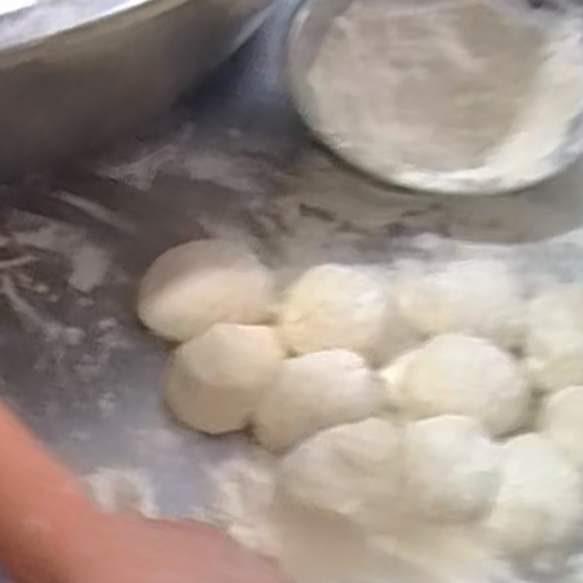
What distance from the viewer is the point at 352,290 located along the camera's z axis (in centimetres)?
46.7

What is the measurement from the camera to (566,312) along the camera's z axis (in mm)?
477

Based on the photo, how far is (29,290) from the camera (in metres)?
0.48

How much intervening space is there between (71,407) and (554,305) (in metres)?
0.25

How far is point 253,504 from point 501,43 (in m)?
0.31

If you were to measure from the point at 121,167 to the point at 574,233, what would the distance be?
10.18 inches

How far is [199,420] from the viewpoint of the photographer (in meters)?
0.44

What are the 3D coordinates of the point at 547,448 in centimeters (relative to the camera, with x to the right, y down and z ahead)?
(12.1, 7.7, 44.6)

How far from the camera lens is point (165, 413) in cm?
44.8

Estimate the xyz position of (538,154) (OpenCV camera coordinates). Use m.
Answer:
(0.126, -0.068, 0.511)

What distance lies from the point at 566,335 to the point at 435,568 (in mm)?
135

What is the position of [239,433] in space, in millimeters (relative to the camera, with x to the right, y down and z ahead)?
(-26, 72, 446)

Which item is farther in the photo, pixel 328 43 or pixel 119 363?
pixel 328 43

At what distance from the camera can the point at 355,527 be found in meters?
0.42

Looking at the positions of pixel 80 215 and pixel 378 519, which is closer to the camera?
pixel 378 519

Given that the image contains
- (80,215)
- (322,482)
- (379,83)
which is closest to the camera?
(322,482)

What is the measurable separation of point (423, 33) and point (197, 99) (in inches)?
5.47

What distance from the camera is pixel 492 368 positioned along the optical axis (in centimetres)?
45.2

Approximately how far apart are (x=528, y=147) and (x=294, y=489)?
236 millimetres

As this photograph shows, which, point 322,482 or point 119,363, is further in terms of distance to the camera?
point 119,363

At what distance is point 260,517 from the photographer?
42.5 centimetres

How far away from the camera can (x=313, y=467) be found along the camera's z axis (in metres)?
0.41

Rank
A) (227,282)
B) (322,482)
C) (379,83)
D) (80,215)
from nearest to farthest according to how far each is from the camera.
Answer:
1. (322,482)
2. (227,282)
3. (80,215)
4. (379,83)
